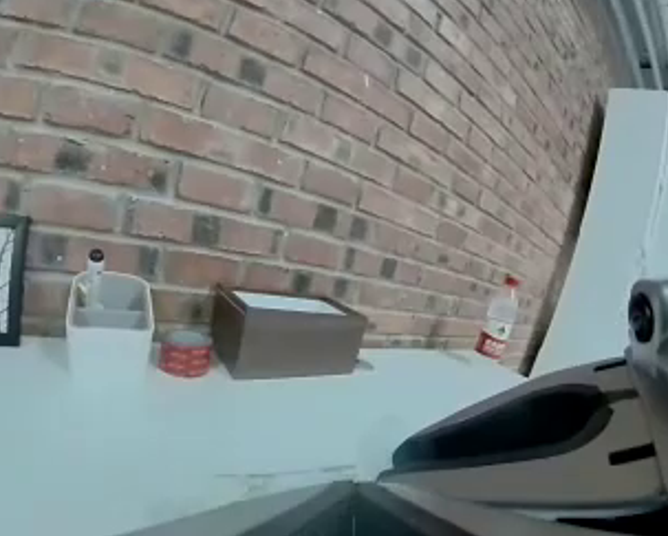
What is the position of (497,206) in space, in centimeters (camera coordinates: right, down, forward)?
(44.4, -17.9, 86.0)

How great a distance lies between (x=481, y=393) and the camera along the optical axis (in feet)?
1.828

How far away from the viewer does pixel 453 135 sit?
0.698m

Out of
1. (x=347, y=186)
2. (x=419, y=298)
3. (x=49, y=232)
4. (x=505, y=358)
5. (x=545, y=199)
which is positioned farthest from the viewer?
(x=505, y=358)

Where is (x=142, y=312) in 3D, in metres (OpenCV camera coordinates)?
(-0.229, 0.047, 0.367)

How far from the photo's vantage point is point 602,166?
1.096 meters

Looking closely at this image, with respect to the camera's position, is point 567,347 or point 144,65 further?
point 567,347

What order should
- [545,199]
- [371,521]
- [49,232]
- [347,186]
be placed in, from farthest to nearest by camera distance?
1. [545,199]
2. [347,186]
3. [49,232]
4. [371,521]

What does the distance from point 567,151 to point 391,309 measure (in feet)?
3.235

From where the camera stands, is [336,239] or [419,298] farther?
[419,298]

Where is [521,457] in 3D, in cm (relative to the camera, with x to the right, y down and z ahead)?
(5.7, 5.6, 8.2)

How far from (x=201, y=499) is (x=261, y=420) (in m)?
0.126

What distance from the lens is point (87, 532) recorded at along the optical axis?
5.45 inches

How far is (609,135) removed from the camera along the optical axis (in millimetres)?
1083

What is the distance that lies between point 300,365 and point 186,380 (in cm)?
15.4

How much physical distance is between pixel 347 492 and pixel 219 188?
1.461ft

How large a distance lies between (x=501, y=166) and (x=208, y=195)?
745 millimetres

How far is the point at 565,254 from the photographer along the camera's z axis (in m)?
1.261

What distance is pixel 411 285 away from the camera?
0.727 meters

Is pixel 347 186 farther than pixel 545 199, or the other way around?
pixel 545 199

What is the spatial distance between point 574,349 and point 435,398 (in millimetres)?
966

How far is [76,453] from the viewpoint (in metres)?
0.198

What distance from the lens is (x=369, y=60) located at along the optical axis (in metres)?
0.543
